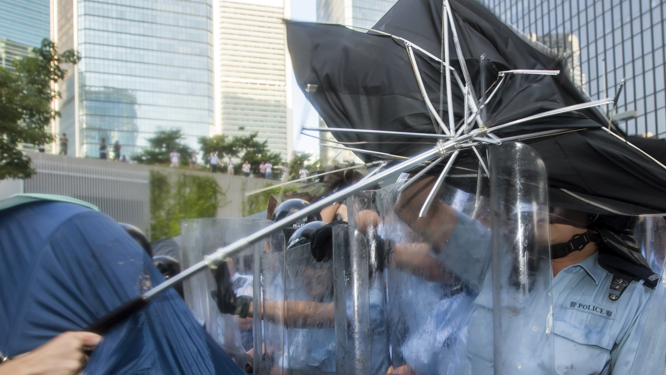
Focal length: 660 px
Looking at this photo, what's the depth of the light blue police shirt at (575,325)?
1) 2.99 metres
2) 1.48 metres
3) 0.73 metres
2
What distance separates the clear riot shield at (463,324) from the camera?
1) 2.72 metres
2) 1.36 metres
2
